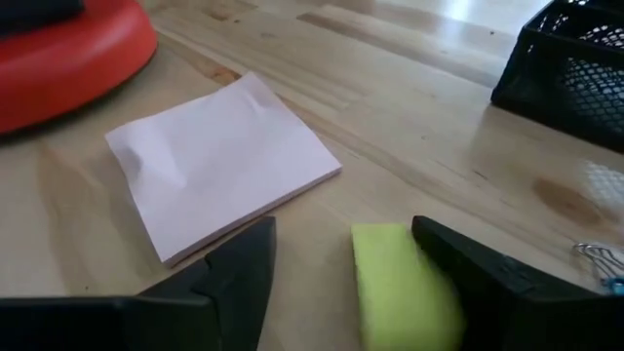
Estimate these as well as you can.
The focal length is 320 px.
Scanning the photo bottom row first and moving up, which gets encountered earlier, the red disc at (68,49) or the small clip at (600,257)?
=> The small clip
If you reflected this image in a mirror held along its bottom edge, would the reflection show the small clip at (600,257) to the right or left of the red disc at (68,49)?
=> Right
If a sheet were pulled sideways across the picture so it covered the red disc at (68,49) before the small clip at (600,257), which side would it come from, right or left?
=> Left
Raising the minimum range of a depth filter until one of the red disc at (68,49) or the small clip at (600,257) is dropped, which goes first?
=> The small clip
